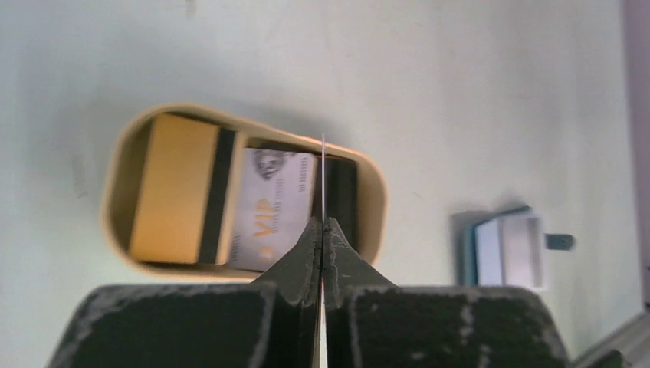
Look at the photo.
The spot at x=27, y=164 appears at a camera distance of 18.8 centimetres.
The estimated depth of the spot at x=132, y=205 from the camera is 20.2 centimetres.
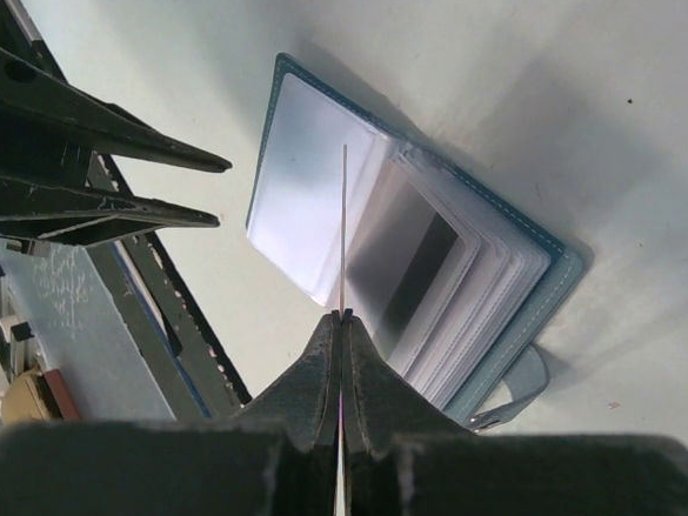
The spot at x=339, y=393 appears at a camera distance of 8.8 centimetres.
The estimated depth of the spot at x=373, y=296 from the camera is 21.0 centimetres.
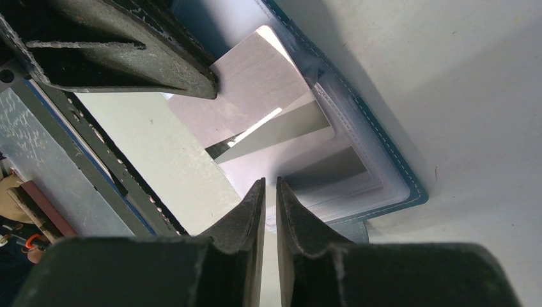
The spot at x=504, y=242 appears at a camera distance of 11.9 centimetres.
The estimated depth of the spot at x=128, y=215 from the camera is 35.2 centimetres.
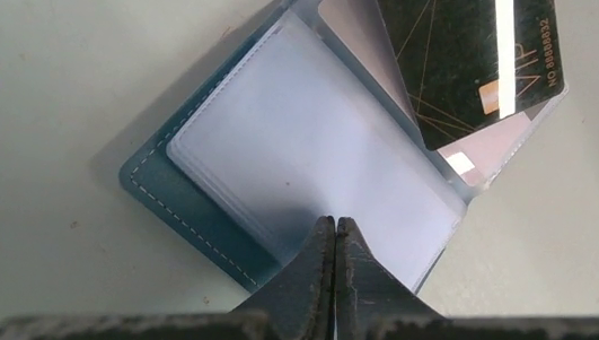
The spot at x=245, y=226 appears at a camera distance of 13.6 centimetres.
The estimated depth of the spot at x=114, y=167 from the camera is 13.6 centimetres.
